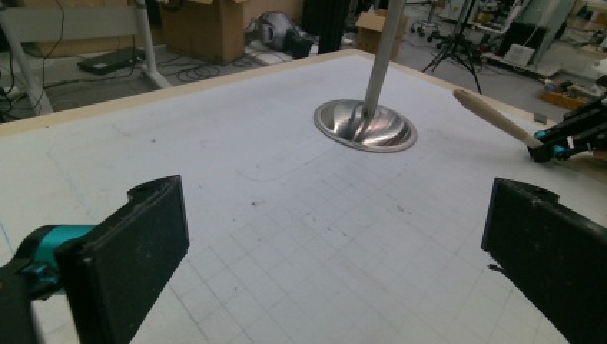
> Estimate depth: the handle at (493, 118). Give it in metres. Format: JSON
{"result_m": 0.405}
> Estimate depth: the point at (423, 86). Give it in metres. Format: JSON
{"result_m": 0.607}
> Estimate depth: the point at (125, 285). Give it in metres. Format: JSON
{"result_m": 0.064}
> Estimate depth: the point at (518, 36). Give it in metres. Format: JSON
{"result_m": 3.028}
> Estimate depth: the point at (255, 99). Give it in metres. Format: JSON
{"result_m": 0.475}
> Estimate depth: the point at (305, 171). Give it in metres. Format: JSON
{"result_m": 0.347}
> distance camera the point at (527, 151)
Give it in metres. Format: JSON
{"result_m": 0.449}
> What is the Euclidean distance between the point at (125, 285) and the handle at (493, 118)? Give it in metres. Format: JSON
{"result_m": 0.454}
